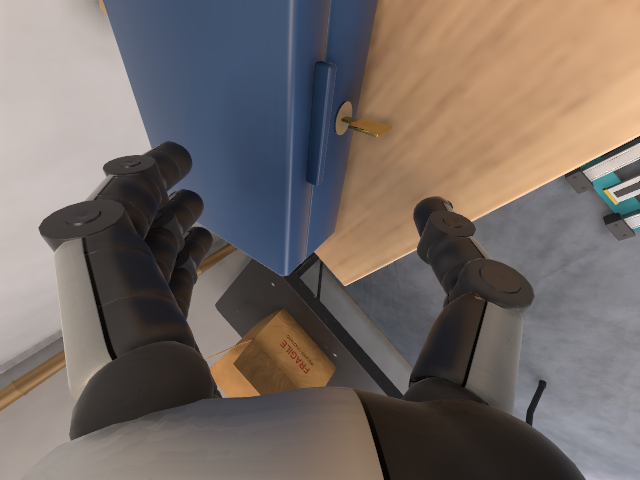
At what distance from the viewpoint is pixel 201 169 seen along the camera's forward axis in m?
0.21

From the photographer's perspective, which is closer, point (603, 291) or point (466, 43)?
point (466, 43)

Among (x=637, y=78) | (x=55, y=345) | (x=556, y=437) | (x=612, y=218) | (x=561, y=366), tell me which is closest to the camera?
(x=637, y=78)

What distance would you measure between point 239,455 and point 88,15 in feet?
1.63

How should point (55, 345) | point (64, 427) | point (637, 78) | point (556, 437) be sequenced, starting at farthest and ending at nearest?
point (556, 437) → point (55, 345) → point (64, 427) → point (637, 78)

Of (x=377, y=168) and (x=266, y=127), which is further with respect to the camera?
(x=377, y=168)

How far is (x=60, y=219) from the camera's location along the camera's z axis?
0.211ft

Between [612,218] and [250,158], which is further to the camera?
[612,218]

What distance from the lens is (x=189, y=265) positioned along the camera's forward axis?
0.403ft

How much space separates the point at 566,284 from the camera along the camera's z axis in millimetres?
1038

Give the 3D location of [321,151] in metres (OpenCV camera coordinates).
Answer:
(0.001, -0.054, 0.160)

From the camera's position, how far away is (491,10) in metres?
0.13

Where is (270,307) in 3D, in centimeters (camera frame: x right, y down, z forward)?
(-17.6, 24.0, 92.2)

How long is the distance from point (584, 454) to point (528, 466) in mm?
2270

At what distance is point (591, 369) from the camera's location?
115.4 centimetres

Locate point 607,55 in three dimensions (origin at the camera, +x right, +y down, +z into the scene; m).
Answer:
(0.133, -0.086, 0.121)

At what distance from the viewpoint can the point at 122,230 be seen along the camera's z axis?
0.213 ft

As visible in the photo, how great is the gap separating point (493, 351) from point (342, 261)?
0.23 metres

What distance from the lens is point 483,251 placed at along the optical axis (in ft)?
0.33

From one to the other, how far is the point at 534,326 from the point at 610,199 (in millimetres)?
649

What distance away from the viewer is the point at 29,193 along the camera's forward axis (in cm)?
45.0

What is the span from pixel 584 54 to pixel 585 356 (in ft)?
5.16

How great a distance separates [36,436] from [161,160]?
4.771 ft
